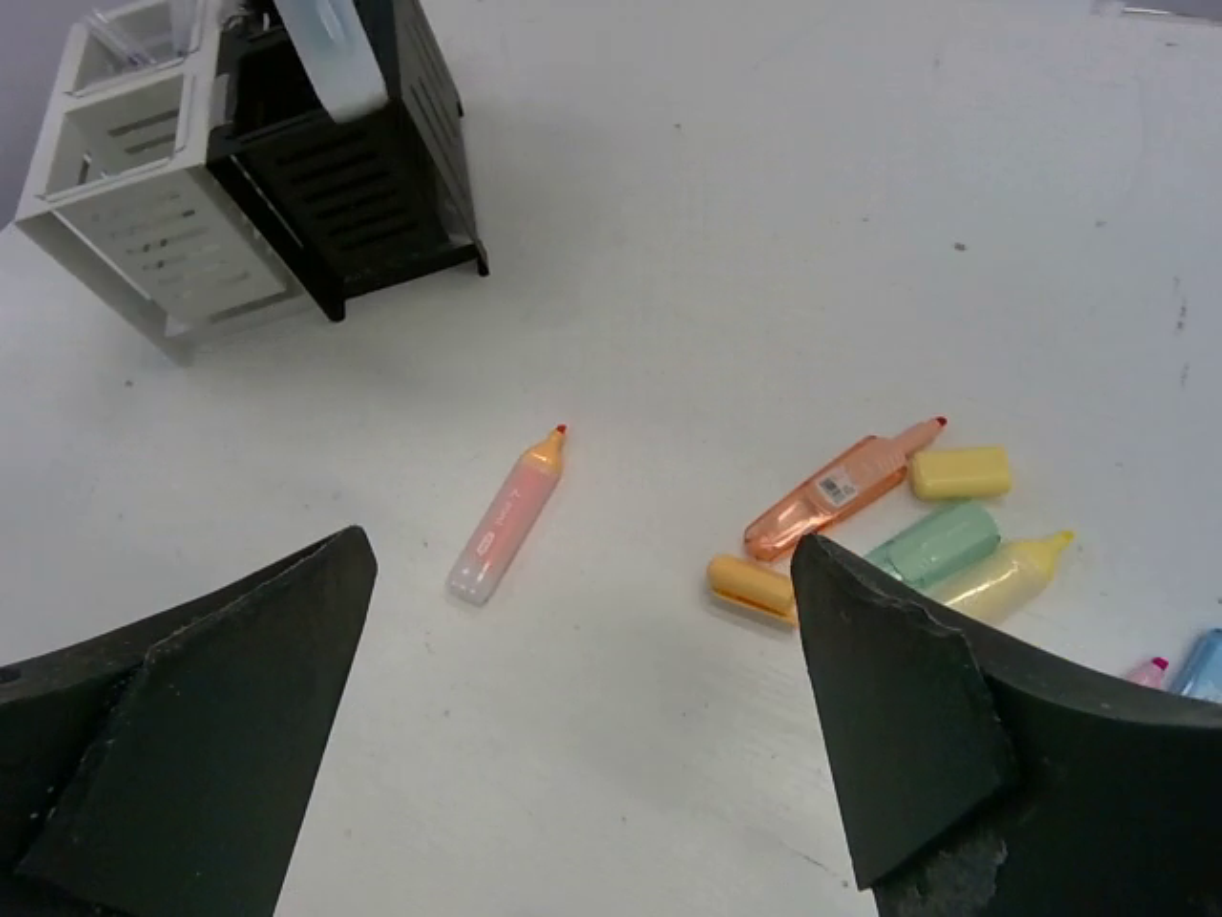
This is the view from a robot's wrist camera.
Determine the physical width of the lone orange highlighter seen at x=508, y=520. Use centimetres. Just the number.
2.4
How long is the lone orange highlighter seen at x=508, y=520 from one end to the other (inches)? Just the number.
4.2
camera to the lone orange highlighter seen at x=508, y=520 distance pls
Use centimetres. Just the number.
37.9
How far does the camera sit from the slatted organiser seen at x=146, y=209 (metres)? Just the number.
0.397
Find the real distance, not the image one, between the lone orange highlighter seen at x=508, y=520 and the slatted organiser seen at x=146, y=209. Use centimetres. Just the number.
25.9
